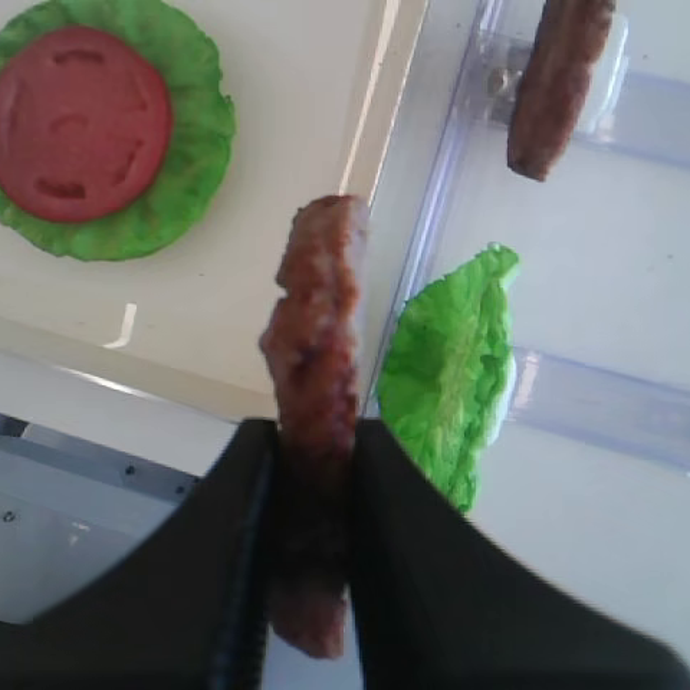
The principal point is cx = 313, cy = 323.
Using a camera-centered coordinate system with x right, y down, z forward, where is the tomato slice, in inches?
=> (-4.0, -3.5, 11.9)
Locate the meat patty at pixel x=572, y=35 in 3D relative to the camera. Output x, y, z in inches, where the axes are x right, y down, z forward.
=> (3.1, -3.4, 8.4)
